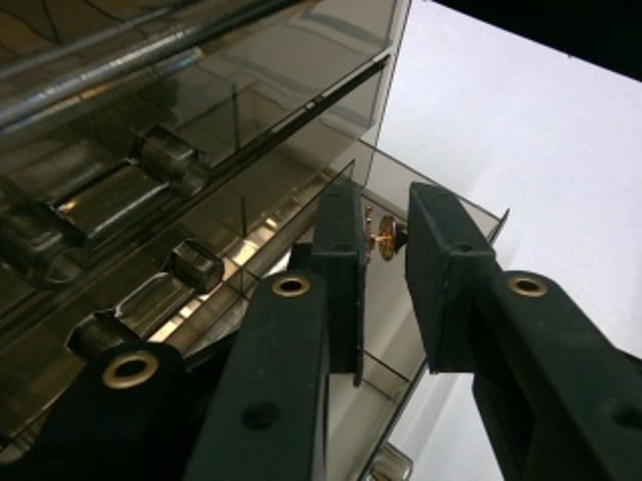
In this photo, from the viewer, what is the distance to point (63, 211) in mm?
71

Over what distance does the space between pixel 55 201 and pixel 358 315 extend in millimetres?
54

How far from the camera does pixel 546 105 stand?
27.1 centimetres

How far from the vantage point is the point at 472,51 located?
12.07 inches

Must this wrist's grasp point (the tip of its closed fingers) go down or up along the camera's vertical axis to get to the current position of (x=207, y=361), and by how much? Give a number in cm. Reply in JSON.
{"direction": "down", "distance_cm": 2.5}

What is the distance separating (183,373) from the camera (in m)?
0.065

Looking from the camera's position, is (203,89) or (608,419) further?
(203,89)

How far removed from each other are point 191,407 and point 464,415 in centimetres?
10.9

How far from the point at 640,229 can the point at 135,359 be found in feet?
0.781

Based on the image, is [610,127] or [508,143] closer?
[508,143]

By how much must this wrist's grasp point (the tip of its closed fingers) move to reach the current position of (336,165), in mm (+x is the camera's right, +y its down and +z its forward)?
(-7, -24, 59)

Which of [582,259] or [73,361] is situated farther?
[582,259]

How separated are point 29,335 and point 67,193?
30mm

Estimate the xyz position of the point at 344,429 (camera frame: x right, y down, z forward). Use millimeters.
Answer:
(8, 61, 139)

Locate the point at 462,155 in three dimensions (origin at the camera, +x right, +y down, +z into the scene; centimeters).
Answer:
(7.7, -4.6, 23.2)

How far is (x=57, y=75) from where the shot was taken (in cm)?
6.7

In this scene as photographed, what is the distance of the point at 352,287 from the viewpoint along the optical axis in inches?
3.22

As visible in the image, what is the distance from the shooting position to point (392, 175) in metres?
0.179

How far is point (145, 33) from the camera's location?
7.8 cm

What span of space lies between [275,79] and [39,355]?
0.253ft

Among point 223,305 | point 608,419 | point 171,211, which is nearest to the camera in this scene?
point 608,419

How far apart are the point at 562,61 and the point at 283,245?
0.903ft

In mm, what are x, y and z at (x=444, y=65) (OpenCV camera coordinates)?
(84, -119, 290)

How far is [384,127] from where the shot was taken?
0.242 m

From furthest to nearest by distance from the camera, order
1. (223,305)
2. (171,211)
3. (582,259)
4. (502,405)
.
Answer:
(582,259) > (223,305) > (171,211) > (502,405)

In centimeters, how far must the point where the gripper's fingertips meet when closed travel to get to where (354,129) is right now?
6.5

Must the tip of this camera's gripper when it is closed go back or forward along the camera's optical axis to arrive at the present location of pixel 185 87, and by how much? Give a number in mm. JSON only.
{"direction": "back", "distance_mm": 25}
